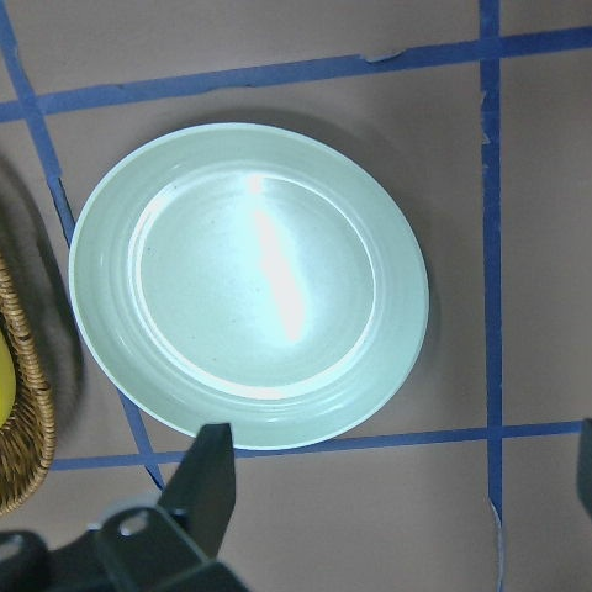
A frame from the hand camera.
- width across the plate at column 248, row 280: 7.6 inches
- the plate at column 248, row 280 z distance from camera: 13.1 inches
